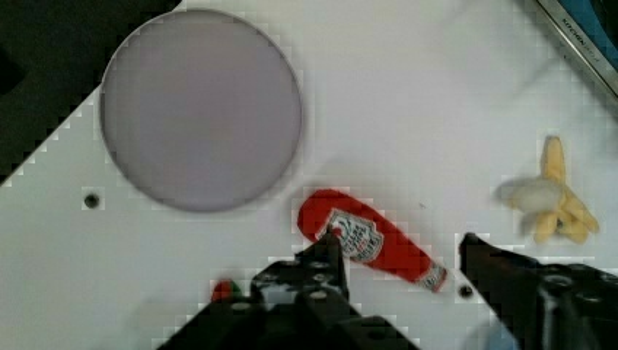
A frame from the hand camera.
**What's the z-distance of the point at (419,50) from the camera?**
57.0 cm

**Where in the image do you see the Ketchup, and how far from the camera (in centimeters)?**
(372,244), 53.7 cm

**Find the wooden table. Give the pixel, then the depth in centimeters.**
wooden table not visible

